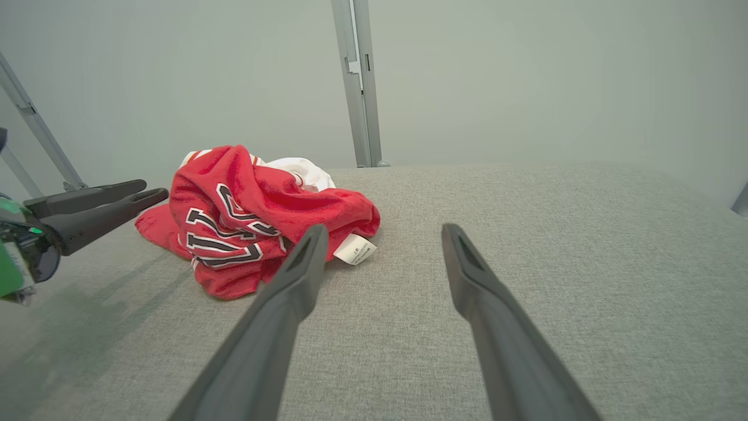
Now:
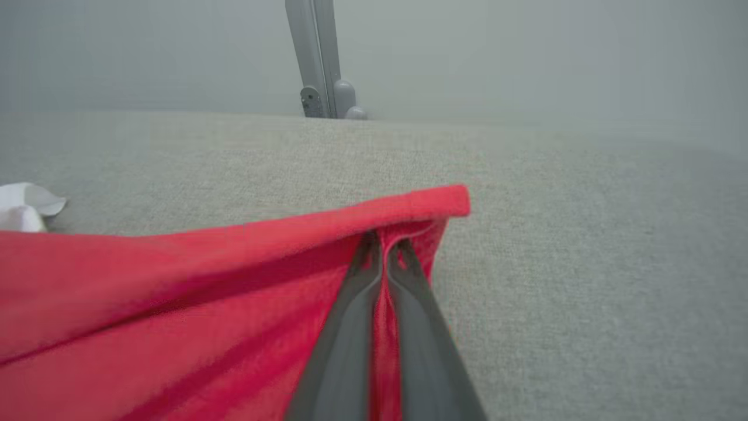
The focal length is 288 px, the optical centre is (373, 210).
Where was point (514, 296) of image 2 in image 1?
[487, 204]
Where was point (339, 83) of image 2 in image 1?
[381, 162]
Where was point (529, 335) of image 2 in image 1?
[493, 212]
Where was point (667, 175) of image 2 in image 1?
[573, 167]
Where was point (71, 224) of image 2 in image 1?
hidden
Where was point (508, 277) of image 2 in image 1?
[484, 199]
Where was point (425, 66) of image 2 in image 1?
[439, 146]
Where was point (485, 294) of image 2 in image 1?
[474, 204]
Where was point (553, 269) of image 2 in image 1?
[505, 196]
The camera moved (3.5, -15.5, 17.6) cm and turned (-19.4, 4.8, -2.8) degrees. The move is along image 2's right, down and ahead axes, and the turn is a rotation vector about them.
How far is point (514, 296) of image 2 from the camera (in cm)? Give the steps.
Same point in image 1: (487, 204)
Lens distortion: small
Corrected for the turn = (487, 204) rotated by (19.4, -4.8, 2.8) degrees = (469, 109)
Disparity in y = 109 - 296 = -187 px
Pixels from centre = 109 - 210 = -101 px
Depth = (focal length × move down - pixels from centre × move ahead) / disparity = (288 × (-15.5) - (-101) × 17.6) / (-187) = (-4464 - (-1777.6)) / (-187) = -2686.4 / (-187) = 14.4 cm
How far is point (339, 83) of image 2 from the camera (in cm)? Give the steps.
Same point in image 1: (381, 162)
Lens distortion: small
Corrected for the turn = (381, 162) rotated by (19.4, -4.8, 2.8) degrees = (361, 51)
Disparity in y = 51 - 83 = -32 px
Pixels from centre = 51 - 210 = -159 px
Depth = (focal length × move down - pixels from centre × move ahead) / disparity = (288 × (-15.5) - (-159) × 17.6) / (-32) = (-4464 - (-2798.4)) / (-32) = -1665.6 / (-32) = 52.0 cm
